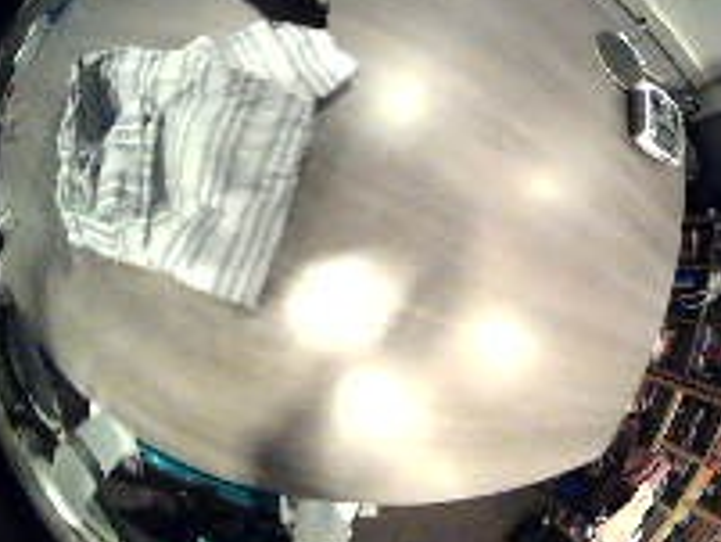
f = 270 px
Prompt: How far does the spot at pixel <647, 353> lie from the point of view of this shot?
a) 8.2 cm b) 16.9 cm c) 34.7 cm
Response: c)

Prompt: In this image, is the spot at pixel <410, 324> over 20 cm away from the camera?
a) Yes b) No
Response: a)

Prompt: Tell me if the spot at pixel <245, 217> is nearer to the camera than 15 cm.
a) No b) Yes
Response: a)

